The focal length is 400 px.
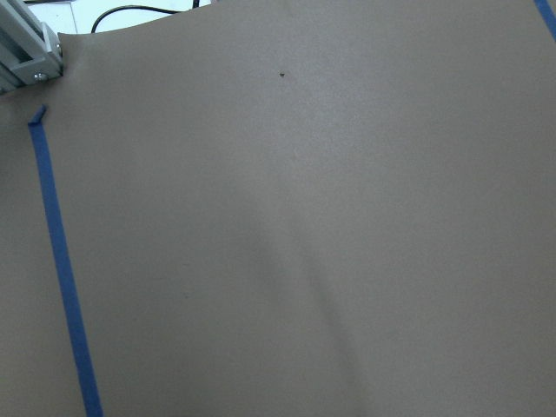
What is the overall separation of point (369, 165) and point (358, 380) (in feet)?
0.47

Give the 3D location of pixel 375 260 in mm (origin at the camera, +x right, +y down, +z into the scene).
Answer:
(65, 36, 272)

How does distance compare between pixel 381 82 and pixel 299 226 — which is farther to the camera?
pixel 381 82

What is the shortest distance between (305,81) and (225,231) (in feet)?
0.42

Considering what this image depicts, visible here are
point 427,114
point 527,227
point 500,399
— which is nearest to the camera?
point 500,399

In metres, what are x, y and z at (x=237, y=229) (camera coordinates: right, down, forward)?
(-0.029, 0.016, 0.280)

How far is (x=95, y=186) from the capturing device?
288mm

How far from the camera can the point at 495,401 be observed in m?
0.25

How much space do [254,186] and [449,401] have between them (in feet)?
0.62

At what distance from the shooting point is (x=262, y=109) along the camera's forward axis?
30.1 cm

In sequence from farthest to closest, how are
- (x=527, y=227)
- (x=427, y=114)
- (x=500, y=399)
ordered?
(x=427, y=114) > (x=527, y=227) > (x=500, y=399)

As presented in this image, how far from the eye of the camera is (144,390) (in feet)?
0.84

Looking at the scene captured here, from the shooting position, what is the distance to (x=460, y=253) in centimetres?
27.2

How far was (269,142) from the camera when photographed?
29.4 cm

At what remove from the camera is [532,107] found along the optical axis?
0.30m

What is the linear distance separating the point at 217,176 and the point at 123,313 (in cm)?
11.2

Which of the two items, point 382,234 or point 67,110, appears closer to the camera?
point 382,234

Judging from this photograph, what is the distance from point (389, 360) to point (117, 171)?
8.94 inches

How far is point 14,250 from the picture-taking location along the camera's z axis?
27.8 centimetres

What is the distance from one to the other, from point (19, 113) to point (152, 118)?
10.1 centimetres

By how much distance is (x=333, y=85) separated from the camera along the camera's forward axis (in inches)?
12.00

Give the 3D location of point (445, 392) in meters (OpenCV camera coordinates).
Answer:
(0.104, 0.116, 0.252)

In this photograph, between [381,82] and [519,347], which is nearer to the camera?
[519,347]
